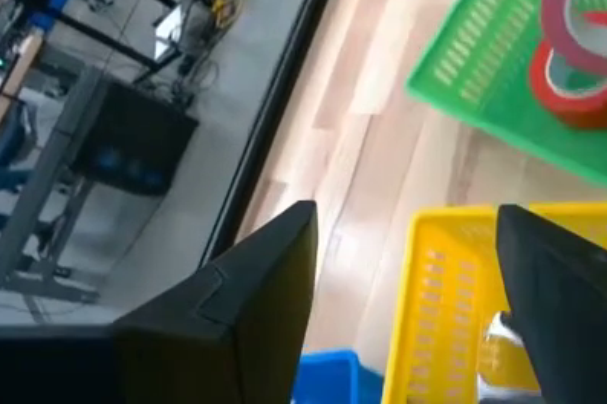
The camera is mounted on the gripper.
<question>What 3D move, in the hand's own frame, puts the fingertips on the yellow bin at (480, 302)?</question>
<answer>Right 54 millimetres; down 121 millimetres; forward 126 millimetres.</answer>
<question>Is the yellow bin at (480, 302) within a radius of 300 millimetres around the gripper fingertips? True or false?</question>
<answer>True.</answer>
